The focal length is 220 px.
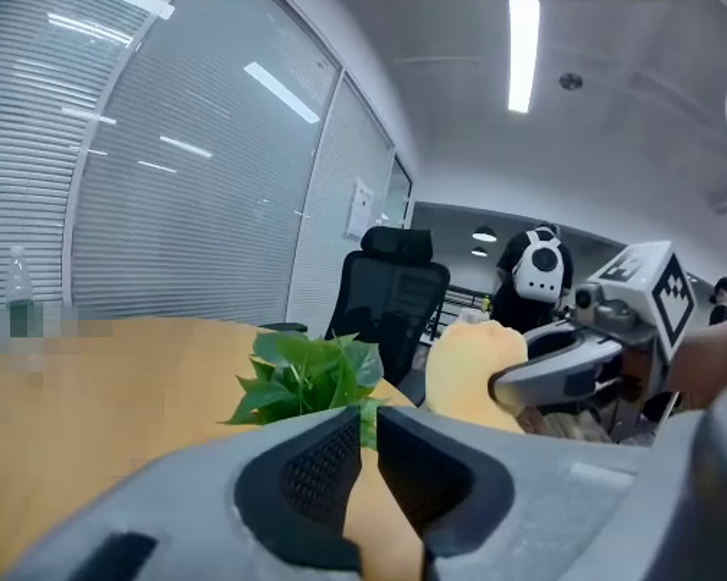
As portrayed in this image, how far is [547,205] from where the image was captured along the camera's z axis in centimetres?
237.8

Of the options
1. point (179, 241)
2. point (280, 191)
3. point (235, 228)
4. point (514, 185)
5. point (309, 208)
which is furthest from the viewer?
point (514, 185)

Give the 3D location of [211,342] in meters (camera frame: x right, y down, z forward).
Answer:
(-0.429, 0.142, 0.534)

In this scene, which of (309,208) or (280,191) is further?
(309,208)

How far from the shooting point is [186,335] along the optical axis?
1.730 ft

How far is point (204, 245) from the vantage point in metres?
0.835

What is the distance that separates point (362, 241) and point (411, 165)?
2402 millimetres

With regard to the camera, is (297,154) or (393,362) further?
(297,154)

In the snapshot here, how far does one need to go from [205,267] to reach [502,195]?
136.29 inches

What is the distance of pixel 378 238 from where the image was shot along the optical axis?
1050 millimetres

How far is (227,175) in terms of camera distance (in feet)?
2.774

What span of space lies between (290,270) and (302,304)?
10.90 inches

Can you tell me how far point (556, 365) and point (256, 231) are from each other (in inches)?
48.59

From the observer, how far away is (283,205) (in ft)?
3.887

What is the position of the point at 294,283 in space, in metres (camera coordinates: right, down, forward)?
(-0.449, -0.049, 1.397)

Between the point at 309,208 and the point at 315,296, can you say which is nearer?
the point at 309,208

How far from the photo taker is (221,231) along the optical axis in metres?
0.895

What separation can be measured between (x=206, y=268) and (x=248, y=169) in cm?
51.9

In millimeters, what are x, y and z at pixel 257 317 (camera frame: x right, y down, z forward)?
(-615, 155, 1188)

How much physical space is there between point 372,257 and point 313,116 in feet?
3.375

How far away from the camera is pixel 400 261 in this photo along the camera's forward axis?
0.984 meters

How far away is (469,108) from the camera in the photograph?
7.741ft

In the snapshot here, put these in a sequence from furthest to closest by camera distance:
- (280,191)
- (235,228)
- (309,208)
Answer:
(309,208) → (280,191) → (235,228)
